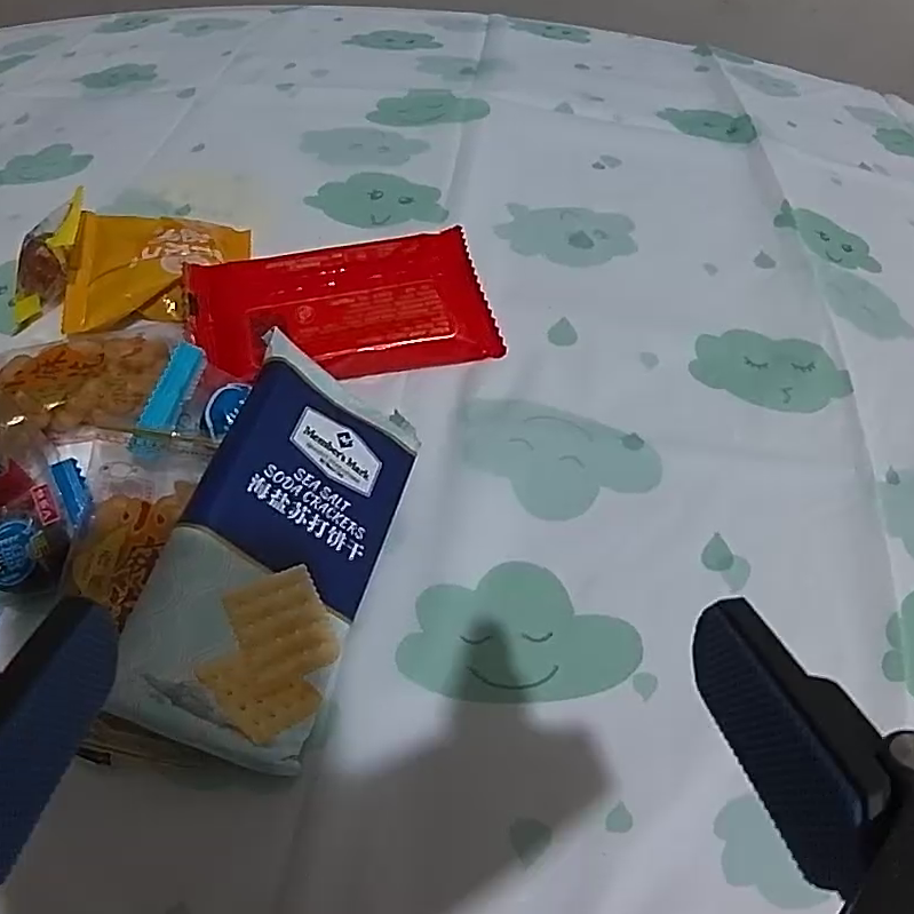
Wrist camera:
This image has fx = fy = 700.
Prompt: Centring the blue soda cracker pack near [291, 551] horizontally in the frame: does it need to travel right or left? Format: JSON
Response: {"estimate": "right"}

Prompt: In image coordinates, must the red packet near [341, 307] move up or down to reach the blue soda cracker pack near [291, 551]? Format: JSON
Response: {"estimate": "down"}

